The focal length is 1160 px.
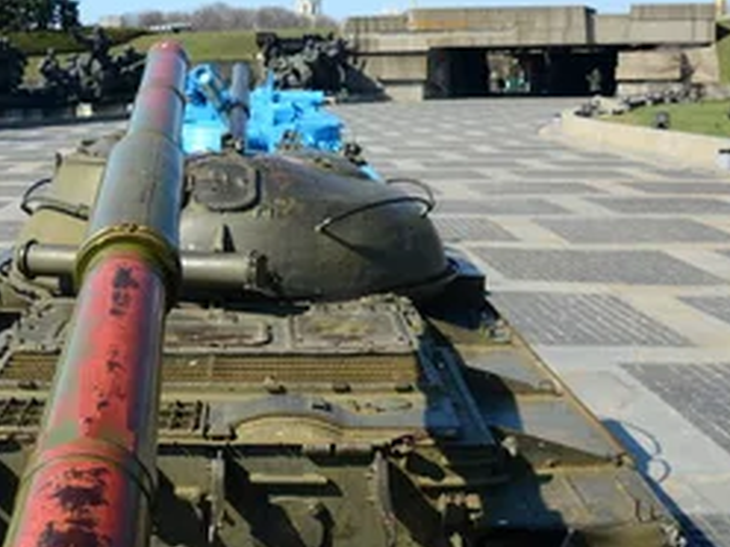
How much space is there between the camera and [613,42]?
6187 centimetres

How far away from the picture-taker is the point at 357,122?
46746 mm

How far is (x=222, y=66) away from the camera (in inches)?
560

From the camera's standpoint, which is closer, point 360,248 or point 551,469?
point 551,469

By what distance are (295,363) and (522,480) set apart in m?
1.10

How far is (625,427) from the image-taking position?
910 cm

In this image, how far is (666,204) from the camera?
22212mm

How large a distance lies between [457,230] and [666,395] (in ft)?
28.6

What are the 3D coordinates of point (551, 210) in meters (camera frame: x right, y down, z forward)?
(3.21, -1.13, 21.14)

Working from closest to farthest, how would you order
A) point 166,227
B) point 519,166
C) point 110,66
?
point 166,227
point 519,166
point 110,66

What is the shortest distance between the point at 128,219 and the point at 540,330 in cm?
972

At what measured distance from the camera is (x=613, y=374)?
34.7 ft

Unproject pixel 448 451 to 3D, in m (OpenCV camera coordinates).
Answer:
(0.30, 0.66, 4.46)

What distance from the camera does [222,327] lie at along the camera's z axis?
561 cm

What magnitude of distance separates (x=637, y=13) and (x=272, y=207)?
192 feet

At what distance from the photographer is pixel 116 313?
2.45 metres

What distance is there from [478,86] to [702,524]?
65584mm

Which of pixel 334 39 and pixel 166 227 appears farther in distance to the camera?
pixel 334 39

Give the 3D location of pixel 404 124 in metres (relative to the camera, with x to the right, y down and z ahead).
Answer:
(1.45, -5.69, 44.97)

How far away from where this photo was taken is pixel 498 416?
5.36 metres

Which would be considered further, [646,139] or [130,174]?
[646,139]

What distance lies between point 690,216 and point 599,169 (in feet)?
27.8

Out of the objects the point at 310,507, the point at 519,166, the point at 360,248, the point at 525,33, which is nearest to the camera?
the point at 310,507
